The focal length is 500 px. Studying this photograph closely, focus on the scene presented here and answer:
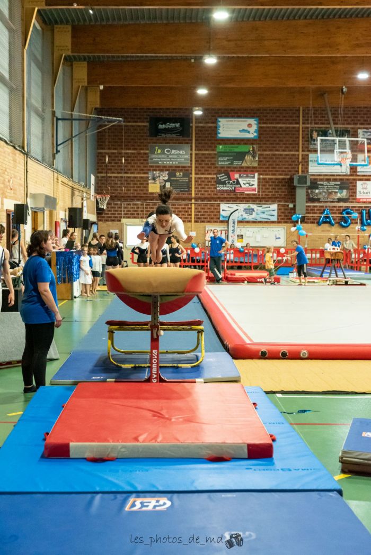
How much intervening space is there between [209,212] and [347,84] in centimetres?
807

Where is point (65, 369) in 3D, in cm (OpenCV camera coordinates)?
(-108, 83, 451)

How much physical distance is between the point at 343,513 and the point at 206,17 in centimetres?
1361

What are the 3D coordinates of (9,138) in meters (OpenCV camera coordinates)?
(-3.92, -3.10, 11.15)

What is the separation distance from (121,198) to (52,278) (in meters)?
18.2

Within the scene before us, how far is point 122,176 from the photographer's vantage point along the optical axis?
22.0 m

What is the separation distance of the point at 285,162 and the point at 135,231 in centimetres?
732

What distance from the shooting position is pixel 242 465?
8.68 feet

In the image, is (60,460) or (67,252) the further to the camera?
(67,252)

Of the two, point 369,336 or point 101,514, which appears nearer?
point 101,514

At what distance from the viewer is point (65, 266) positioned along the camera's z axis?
1027 centimetres

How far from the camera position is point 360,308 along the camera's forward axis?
26.7 feet

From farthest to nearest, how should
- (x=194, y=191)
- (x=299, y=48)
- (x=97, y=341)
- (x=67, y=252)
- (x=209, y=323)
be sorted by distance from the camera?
1. (x=194, y=191)
2. (x=299, y=48)
3. (x=67, y=252)
4. (x=209, y=323)
5. (x=97, y=341)

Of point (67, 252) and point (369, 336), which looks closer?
point (369, 336)

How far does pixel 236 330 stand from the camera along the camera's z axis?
19.9ft

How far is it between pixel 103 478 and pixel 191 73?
52.0ft

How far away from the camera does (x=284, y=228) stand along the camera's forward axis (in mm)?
22062

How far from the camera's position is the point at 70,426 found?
2912mm

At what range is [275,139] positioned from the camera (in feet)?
72.4

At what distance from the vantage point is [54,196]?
1488 cm

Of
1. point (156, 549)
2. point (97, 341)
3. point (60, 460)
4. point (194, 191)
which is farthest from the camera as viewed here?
point (194, 191)

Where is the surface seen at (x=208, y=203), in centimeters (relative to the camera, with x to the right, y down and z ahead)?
(100, -329, 2212)

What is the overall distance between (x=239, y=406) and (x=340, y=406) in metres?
1.23
